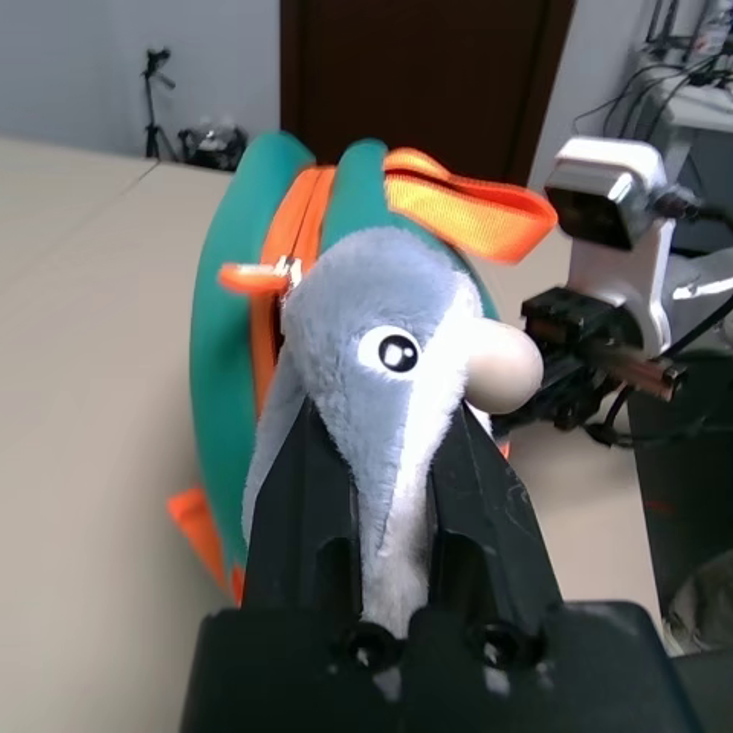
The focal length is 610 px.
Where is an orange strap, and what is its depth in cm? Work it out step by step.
Location: (495, 222)
Edges: (385, 181), (542, 237)
Size in pixels = √((542 - 385)² + (237 - 181)²) = 167 px
True size ≈ 6.6 cm
Depth = focal length · true size / size in pixels = 610 · 6.6 / 167 = 24.1 cm
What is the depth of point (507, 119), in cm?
212.6
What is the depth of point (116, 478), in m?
0.415
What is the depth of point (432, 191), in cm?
23.6
